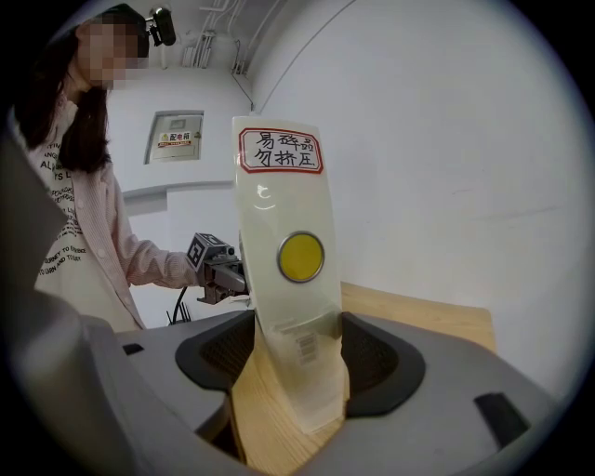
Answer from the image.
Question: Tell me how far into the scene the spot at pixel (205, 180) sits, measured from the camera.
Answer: Roughly 0.906 meters.

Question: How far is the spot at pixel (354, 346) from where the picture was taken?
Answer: 0.068 meters.

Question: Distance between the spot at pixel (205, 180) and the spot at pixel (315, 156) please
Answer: 1.150 meters

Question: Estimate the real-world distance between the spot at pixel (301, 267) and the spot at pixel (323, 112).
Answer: Looks like 0.749 meters.

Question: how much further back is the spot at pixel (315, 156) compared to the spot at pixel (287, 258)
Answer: The gap is 0.020 meters.

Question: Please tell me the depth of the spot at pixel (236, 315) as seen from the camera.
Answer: Its depth is about 0.081 meters.

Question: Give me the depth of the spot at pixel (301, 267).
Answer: Maybe 0.075 meters.

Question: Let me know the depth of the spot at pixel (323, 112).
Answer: Roughly 0.514 meters.

